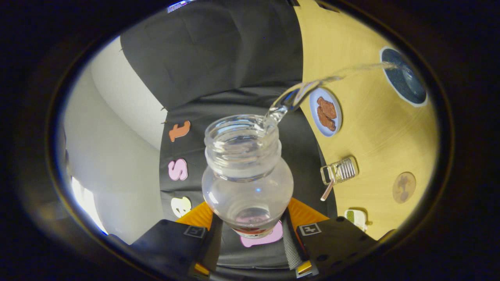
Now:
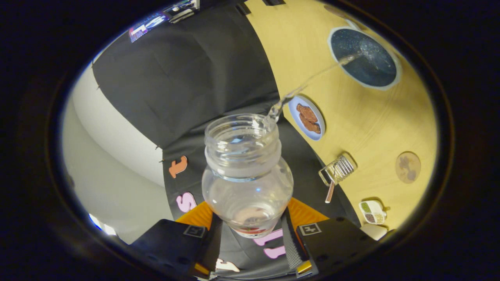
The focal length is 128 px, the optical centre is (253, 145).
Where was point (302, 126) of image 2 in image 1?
[317, 120]
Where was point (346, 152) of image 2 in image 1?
[353, 156]
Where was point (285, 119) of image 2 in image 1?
[300, 109]
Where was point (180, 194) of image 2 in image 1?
[173, 160]
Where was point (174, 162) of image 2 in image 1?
[176, 126]
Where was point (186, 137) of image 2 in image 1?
[195, 103]
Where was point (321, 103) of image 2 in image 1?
[345, 102]
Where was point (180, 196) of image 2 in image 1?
[173, 162]
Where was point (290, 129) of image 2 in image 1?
[302, 120]
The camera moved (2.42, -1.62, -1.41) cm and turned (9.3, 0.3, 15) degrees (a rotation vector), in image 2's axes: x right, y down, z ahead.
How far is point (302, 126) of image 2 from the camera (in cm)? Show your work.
In image 1: (317, 120)
Lens distortion: too large to triangulate
Depth by eye ≈ 53.0 cm
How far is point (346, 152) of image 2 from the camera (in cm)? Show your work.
In image 1: (353, 156)
Lens distortion: too large to triangulate
Depth by eye ≈ 31.8 cm
